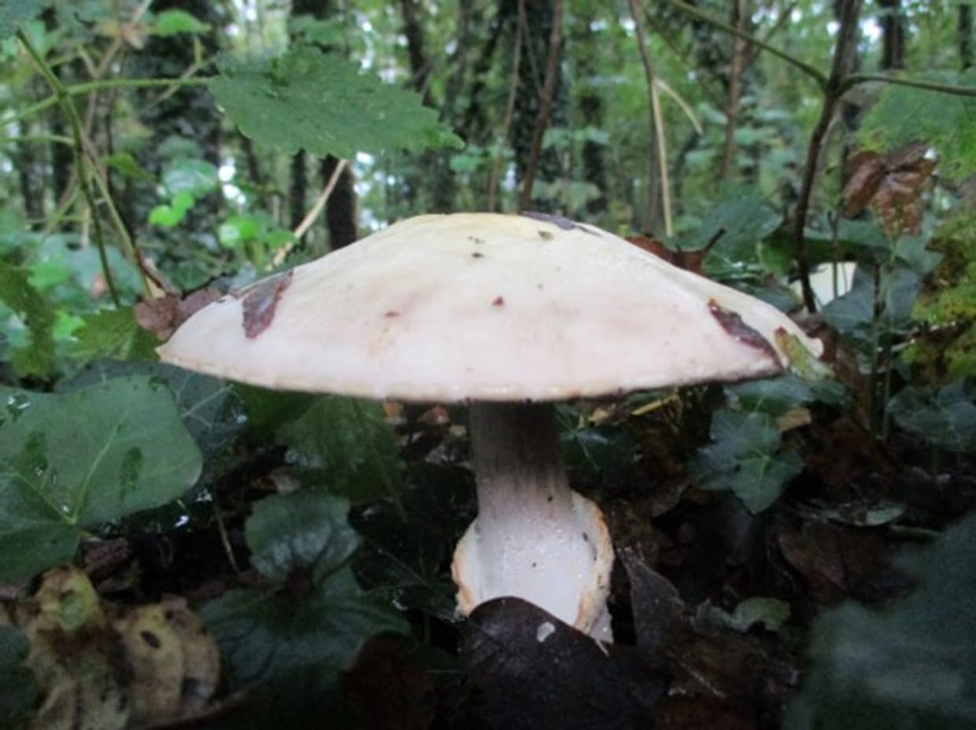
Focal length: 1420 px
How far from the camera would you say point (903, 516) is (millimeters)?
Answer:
327 mm.
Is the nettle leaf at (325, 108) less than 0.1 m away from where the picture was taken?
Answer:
No.
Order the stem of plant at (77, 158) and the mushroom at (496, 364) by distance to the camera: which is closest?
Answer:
The mushroom.
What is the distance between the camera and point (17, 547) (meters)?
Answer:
0.255 m.
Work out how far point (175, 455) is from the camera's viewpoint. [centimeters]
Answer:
26.2 cm.
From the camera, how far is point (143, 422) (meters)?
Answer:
0.266 m.
